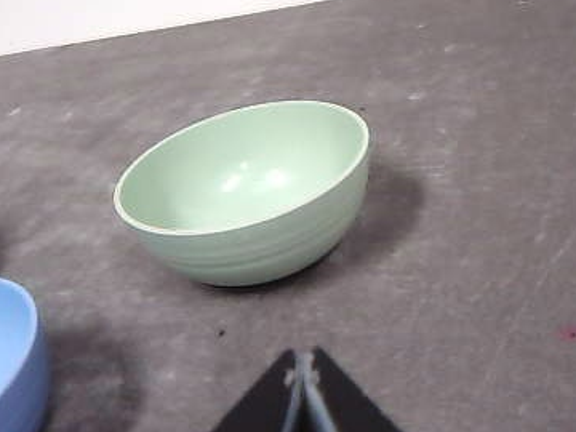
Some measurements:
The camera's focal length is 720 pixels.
Tell me the distance from the viewpoint to the surface at x=485, y=140. Give it in mm. Just the number.
443

i need the depth for the surface at x=410, y=397
Give it in mm. Just the number.
286

What's the camera-distance offset of the surface at x=466, y=287 beyond the surface at x=260, y=386, in mm? Just the number.
221

Give me the range from the camera to the surface at x=93, y=304. Give it in mm. Just the number.
402

